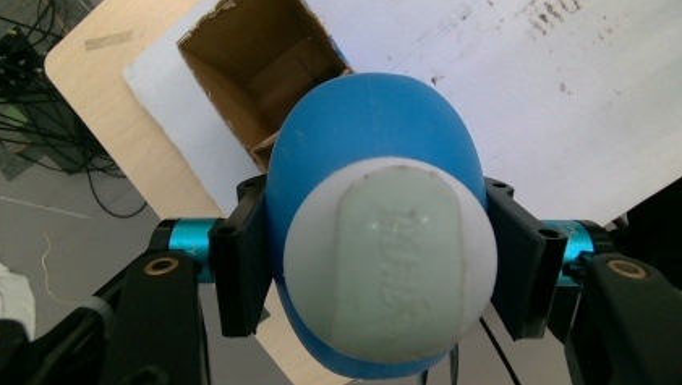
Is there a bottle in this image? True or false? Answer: True.
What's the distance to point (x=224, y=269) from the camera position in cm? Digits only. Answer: 7.9
